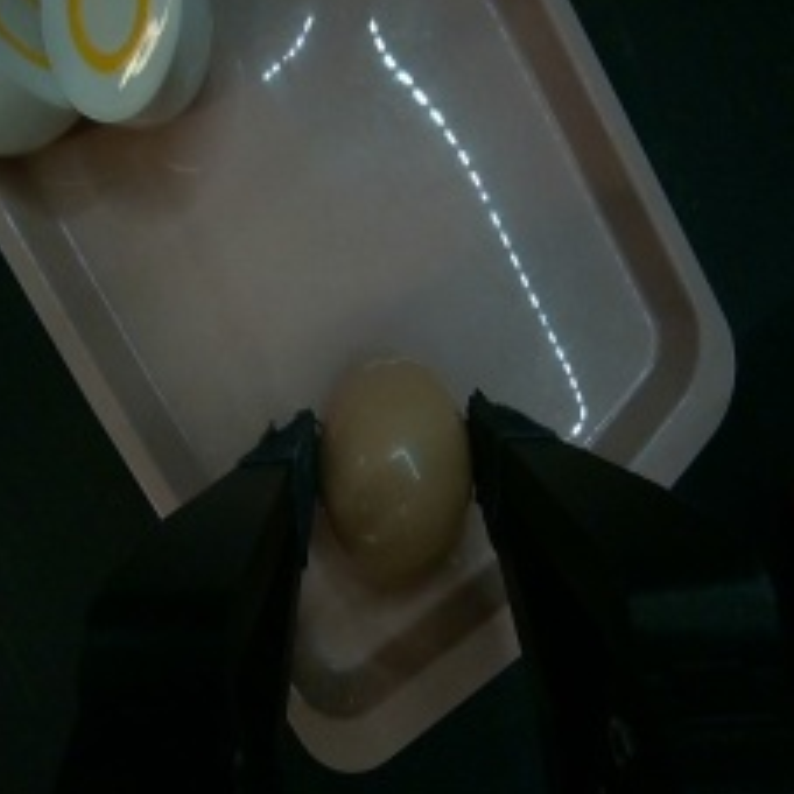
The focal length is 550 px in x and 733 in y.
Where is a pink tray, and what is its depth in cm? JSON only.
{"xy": [582, 236], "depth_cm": 16.2}
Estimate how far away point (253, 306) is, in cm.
16.0
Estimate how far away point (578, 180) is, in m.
0.161
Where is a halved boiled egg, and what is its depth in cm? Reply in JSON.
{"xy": [50, 19], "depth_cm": 12.8}
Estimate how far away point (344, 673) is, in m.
0.161
